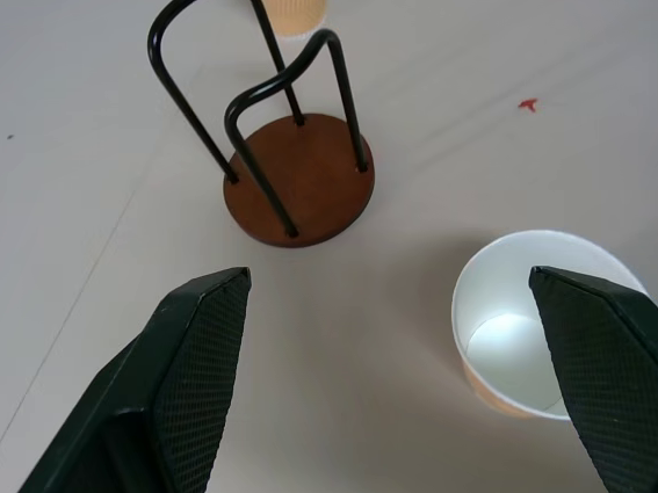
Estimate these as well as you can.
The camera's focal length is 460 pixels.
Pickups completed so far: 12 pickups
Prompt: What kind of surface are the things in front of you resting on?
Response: A pale, off-white flat surface

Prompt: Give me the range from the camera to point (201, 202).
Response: 13.2 inches

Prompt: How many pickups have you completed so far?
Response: I have completed 12 pickups so far.

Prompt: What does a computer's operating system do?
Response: It manages the computer's hardware and lets other programs run on it.

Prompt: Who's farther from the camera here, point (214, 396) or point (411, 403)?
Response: Point (411, 403)

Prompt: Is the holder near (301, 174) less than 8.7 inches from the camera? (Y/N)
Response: N

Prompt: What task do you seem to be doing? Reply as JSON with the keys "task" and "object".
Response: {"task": "reaching to grasp", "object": "cup"}

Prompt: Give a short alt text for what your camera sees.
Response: Gripper near a cup and wire stand

